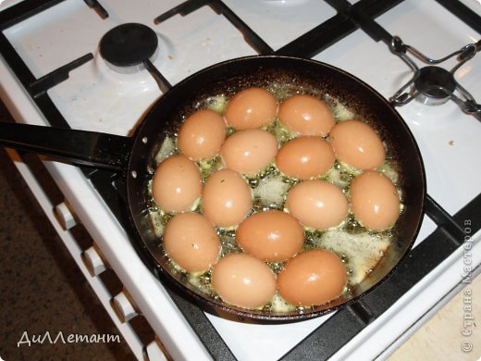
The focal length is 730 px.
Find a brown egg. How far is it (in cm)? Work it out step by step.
Location: (312, 278)
Edges: (277, 289), (345, 268)
Size in pixels = √((345 - 277)² + (289 - 268)²) = 71 px
Physical size ≈ 6.0 cm
Distance = focal length · physical size / size in pixels = 730 · 6.0 / 71 = 61.7 cm
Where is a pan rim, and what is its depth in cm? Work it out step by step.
Location: (231, 308)
Edges: (145, 261), (409, 130)
Size in pixels = √((409 - 145)² + (261 - 130)²) = 295 px
Physical size ≈ 23.9 cm
Distance = focal length · physical size / size in pixels = 730 · 23.9 / 295 = 59.1 cm
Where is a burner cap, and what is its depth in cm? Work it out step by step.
Location: (129, 44)
Edges: (100, 50), (156, 39)
Size in pixels = √((156 - 100)² + (50 - 39)²) = 57 px
Physical size ≈ 5.9 cm
Distance = focal length · physical size / size in pixels = 730 · 5.9 / 57 = 75.6 cm
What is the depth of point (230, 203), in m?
0.648
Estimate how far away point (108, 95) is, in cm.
74.2
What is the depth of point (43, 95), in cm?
72.9
